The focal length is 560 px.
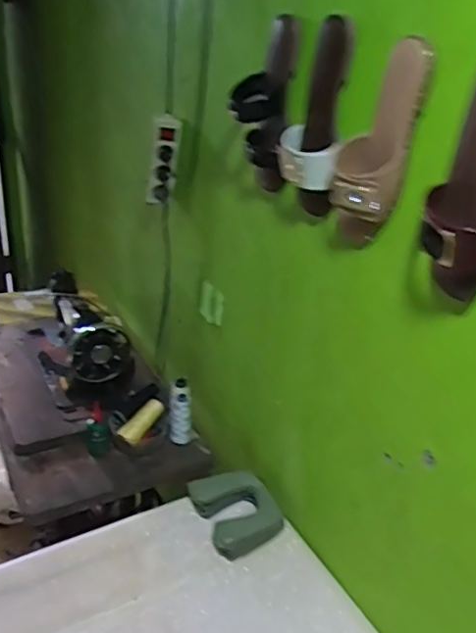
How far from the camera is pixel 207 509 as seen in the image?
1.022 m

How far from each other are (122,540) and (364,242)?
2.108 feet

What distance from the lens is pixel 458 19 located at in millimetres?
574

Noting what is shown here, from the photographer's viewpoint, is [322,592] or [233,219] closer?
[322,592]

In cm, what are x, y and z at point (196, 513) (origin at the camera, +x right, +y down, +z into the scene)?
(-7.5, 36.2, 101.9)

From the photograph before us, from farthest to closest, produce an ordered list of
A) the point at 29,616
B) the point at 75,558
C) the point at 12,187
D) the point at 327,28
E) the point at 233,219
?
the point at 12,187, the point at 233,219, the point at 75,558, the point at 29,616, the point at 327,28

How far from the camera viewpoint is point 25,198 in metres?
2.616

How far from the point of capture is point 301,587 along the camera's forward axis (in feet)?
3.044

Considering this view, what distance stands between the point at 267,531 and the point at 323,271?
477 millimetres

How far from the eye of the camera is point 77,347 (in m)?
1.174

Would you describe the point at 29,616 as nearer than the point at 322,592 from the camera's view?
Yes

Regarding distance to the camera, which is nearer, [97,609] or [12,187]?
[97,609]

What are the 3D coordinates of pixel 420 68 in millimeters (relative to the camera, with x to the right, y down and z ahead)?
(191, -260, 597)

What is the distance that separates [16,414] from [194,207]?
0.605 metres

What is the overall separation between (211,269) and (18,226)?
1.877 metres

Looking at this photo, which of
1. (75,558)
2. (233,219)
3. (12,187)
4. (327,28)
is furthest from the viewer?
(12,187)

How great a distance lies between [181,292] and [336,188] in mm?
681

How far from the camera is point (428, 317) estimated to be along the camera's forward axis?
679mm

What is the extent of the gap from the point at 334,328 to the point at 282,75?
0.379 metres

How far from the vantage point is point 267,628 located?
856mm

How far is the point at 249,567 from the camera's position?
37.26 inches

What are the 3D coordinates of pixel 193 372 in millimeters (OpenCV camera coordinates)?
(-106, 136, 1347)

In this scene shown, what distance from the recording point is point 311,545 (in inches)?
38.99
